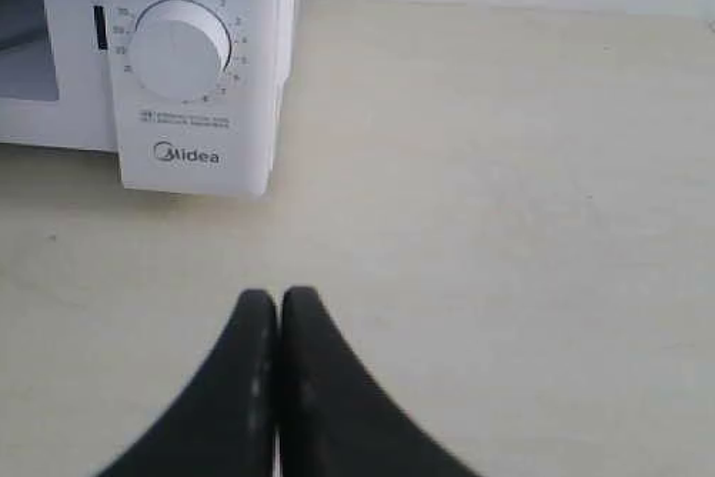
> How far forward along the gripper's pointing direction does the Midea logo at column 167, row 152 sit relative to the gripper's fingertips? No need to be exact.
25 cm in the pointing direction.
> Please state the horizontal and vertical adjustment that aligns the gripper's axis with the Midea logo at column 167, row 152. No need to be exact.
Go 6 cm left and 6 cm down.
